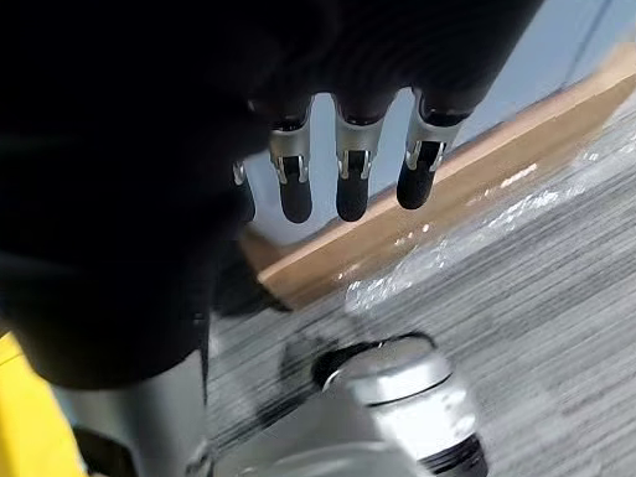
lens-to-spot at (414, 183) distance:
156 millimeters
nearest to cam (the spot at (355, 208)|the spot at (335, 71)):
the spot at (335, 71)
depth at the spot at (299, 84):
71 millimeters
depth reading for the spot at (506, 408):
486 millimeters
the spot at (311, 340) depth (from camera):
546 millimeters
